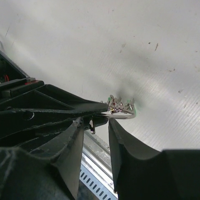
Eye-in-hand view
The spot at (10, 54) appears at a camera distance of 48.6 centimetres.
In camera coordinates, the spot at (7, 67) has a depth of 48.2 centimetres.
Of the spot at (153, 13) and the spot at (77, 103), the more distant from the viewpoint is the spot at (153, 13).
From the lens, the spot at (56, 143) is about 8.5 centimetres away.
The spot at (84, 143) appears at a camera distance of 40.1 centimetres.
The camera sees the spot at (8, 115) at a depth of 12.2 centimetres.
